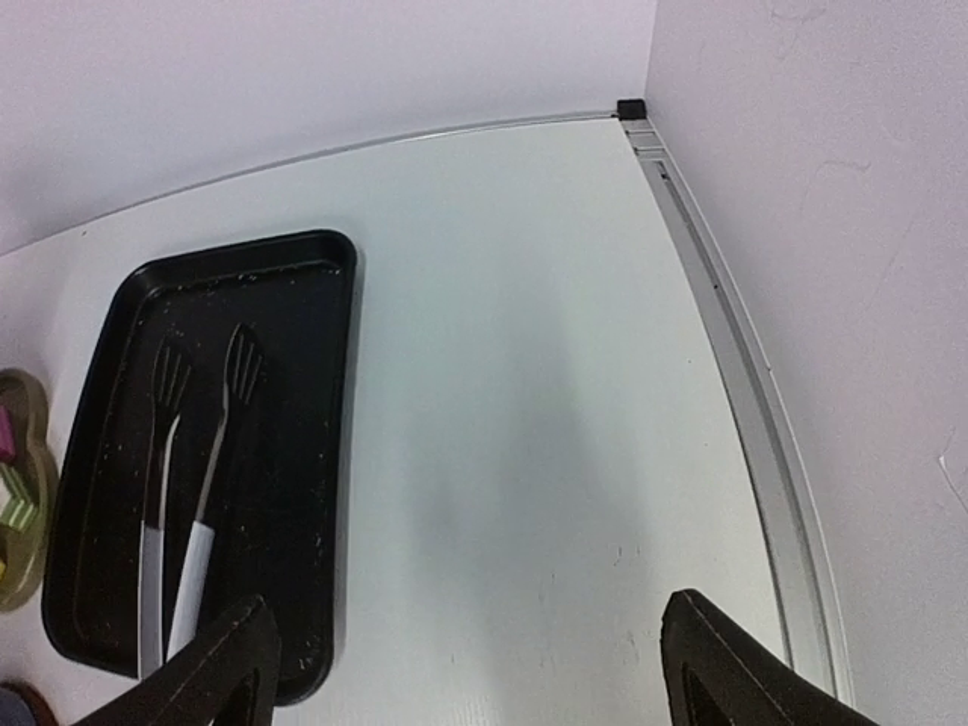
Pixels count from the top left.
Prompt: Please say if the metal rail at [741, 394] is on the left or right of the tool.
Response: right

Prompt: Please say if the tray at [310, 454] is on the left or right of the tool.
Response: left

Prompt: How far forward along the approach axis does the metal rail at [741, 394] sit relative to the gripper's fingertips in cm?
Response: 21.8 cm

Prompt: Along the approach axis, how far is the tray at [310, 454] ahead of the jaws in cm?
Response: 21.0 cm

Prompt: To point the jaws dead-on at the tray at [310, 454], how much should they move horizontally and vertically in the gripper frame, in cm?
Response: left by 10.5 cm, down by 11.2 cm

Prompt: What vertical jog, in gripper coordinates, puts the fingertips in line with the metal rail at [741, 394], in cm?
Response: down by 7.4 cm

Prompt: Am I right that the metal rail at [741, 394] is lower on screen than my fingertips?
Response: no

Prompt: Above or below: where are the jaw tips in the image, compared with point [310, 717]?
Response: above

